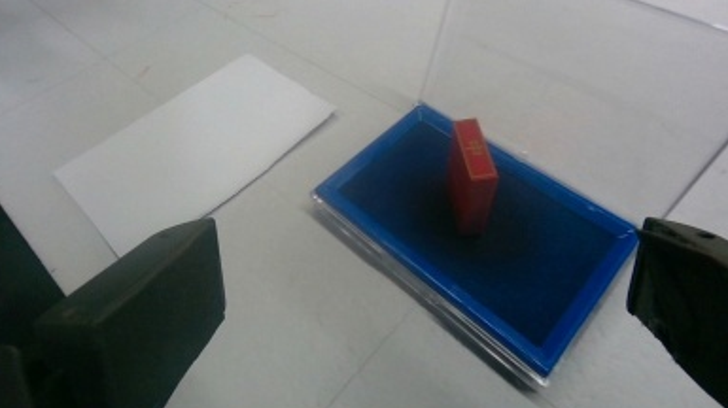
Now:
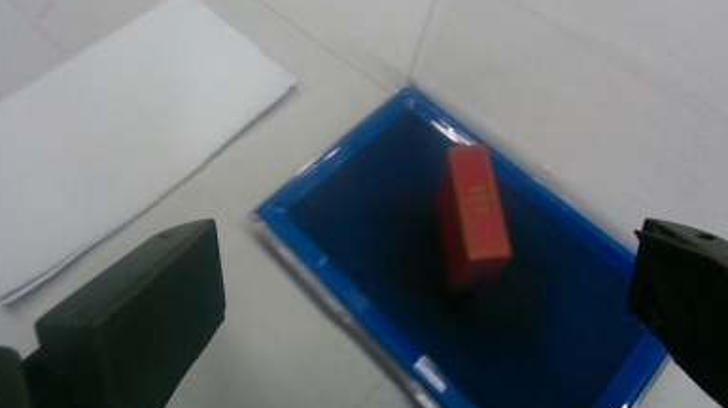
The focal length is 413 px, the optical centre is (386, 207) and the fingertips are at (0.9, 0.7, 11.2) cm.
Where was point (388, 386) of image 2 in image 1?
[420, 309]
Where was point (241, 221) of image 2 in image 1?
[300, 204]
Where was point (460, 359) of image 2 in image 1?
[473, 278]
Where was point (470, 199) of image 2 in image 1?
[469, 147]
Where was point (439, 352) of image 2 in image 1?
[457, 274]
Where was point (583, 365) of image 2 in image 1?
[562, 276]
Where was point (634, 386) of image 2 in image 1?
[600, 285]
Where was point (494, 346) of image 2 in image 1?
[497, 268]
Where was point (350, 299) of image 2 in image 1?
[389, 242]
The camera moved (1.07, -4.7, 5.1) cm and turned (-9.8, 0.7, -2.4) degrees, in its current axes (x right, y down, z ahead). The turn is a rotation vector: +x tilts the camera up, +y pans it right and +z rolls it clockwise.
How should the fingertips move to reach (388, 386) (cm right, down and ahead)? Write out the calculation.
Match in image 1: (420, 309)
Lens distortion: small
With the camera's turn undone = (420, 309) rotated by (9.8, -0.7, 2.4) degrees = (411, 238)
Parallax in y = 238 − 386 = -148 px
Pixels from centre = 238 − 207 = 31 px
Depth = (focal length × move down − pixels from centre × move ahead) ÷ parallax = (413 × (-4.7) − 31 × 5.1) ÷ (-148) = (-1941.1 − 158.1) ÷ (-148) = -2099.2 ÷ (-148) = 14.2 cm
Right of the camera = (x − centre x) × depth ÷ focal length = (388 − 386) × 14.2 ÷ 413 = 0.1 cm
Down from the camera = (y − centre y) × depth ÷ focal length = (386 − 207) × 14.2 ÷ 413 = 6.2 cm
From the fingertips = (right, down, depth) − fingertips = (0.1, 6.2, 14.2) − (0.9, 0.7, 11.2) = (-0.8, 5.5, 3.0) cm
Is that point where the fingertips would close? no
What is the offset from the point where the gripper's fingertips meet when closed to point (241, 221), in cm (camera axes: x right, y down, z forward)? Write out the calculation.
Match in image 1: (300, 204)
Lens distortion: small
With the camera's turn undone = (300, 204) rotated by (9.8, -0.7, 2.4) degrees = (295, 129)
Parallax in y = 129 − 221 = -92 px
Pixels from centre = 129 − 207 = -78 px
Depth = (focal length × move down − pixels from centre × move ahead) ÷ parallax = (413 × (-4.7) − (-78) × 5.1) ÷ (-92) = (-1941.1 − (-397.8)) ÷ (-92) = -1543.3 ÷ (-92) = 16.8 cm
Right of the camera = (x − centre x) × depth ÷ focal length = (241 − 386) × 16.8 ÷ 413 = -5.9 cm
Down from the camera = (y − centre y) × depth ÷ focal length = (221 − 207) × 16.8 ÷ 413 = 0.6 cm
From the fingertips = (right, down, depth) − fingertips = (-5.9, 0.6, 16.8) − (0.9, 0.7, 11.2) = (-6.8, -0.1, 5.6) cm
Is that point where the fingertips would close? no
